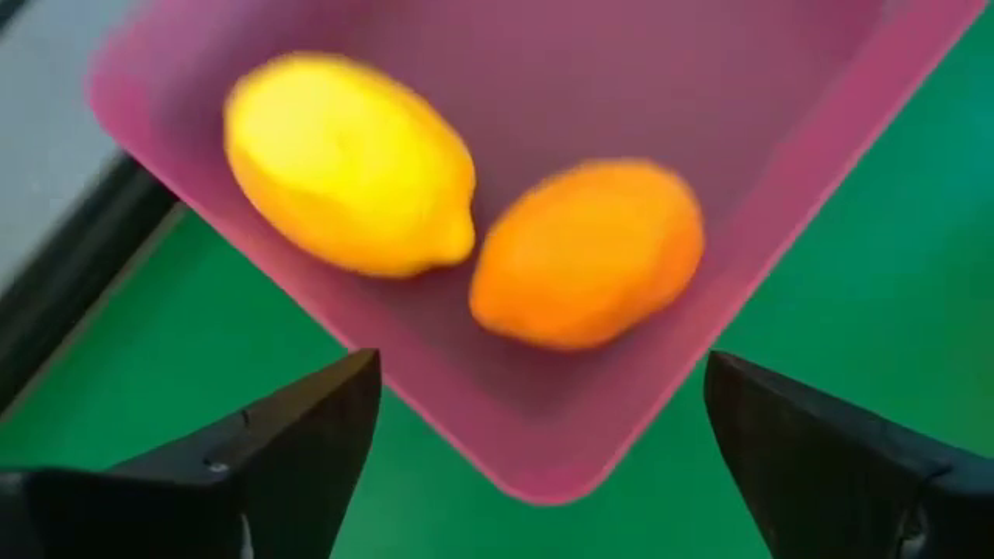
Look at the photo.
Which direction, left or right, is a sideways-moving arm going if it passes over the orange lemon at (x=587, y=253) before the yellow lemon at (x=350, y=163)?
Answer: Left.
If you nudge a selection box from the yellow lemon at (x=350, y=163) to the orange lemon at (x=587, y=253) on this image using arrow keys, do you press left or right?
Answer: Right.
